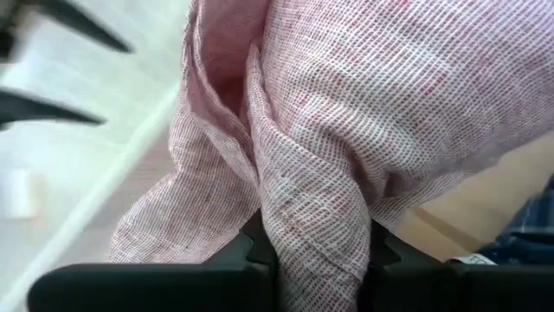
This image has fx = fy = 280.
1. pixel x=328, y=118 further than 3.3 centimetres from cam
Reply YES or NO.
YES.
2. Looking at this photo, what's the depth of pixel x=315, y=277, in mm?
64 millimetres.
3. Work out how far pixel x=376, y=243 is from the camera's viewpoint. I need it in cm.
7 centimetres.
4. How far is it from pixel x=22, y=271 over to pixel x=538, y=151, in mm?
776 millimetres.
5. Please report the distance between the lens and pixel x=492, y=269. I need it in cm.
4 centimetres.
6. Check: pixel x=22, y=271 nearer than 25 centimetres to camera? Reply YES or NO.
NO.
